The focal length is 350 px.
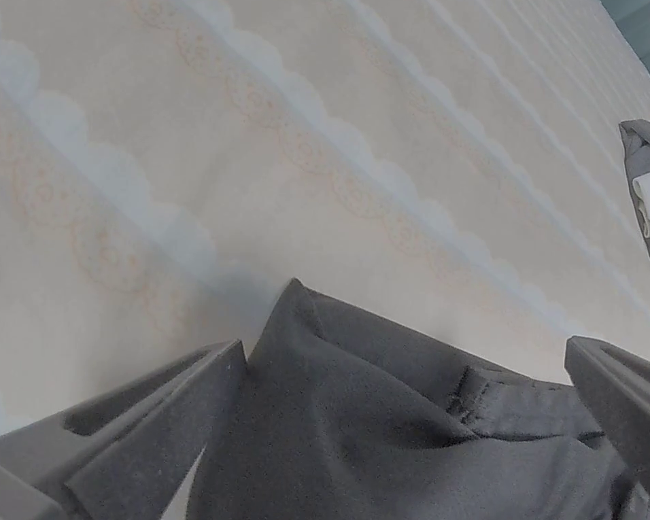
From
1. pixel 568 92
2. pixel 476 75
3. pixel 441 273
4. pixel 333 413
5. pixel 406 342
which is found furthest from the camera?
pixel 568 92

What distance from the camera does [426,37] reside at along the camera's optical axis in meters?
0.193

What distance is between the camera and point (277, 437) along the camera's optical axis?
104 mm

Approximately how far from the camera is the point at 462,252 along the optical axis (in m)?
0.172

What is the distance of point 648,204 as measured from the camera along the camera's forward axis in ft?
0.986

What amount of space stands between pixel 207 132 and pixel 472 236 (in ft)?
0.454

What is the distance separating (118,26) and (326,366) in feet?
0.478

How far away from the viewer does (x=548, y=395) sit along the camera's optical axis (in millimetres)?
163

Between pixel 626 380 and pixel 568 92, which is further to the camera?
pixel 568 92

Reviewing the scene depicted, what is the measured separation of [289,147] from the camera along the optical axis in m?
0.139

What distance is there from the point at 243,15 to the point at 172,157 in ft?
0.255

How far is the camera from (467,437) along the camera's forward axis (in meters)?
0.127

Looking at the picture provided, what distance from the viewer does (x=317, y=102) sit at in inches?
5.81

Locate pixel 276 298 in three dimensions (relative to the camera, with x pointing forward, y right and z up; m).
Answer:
(0.128, -0.017, -0.014)

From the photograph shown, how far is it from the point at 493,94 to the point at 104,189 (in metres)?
0.243

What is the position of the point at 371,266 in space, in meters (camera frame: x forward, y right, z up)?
(0.148, 0.019, -0.003)

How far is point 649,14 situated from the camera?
2.367ft

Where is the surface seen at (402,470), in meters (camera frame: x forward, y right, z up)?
(0.113, 0.023, -0.073)

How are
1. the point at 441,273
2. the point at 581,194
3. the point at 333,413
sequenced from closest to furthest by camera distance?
the point at 333,413 < the point at 441,273 < the point at 581,194

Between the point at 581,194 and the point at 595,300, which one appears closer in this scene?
the point at 595,300

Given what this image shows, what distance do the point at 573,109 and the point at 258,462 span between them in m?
0.393

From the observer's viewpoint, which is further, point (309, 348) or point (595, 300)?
point (595, 300)

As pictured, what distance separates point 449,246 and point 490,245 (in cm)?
3.3
